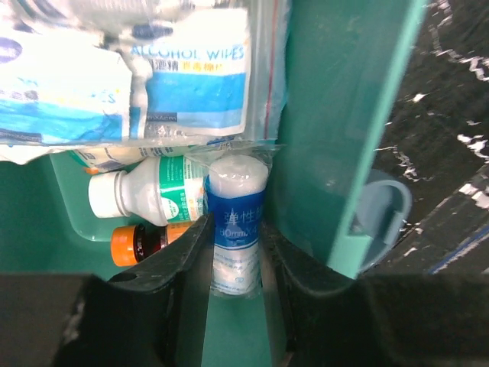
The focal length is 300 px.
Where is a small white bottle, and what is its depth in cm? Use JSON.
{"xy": [162, 191], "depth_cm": 17.3}
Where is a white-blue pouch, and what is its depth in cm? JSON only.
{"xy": [65, 91], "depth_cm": 9.8}
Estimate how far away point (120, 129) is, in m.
0.110
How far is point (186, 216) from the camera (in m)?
0.184
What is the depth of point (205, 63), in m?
0.105
